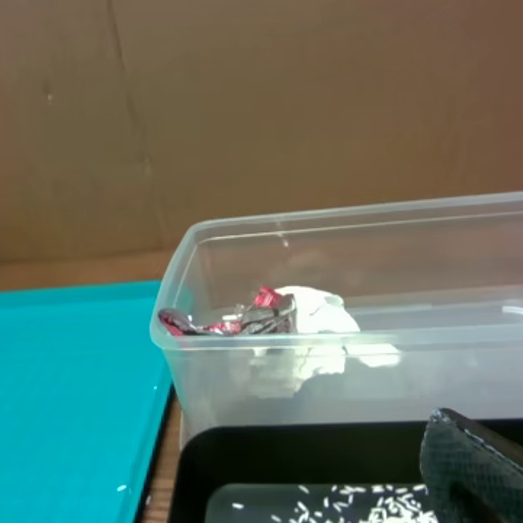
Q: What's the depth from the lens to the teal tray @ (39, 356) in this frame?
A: approximately 45.8 cm
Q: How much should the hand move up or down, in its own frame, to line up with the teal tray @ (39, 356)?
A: 20.5 cm down
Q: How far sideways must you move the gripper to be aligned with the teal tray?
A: 15.3 cm to the left
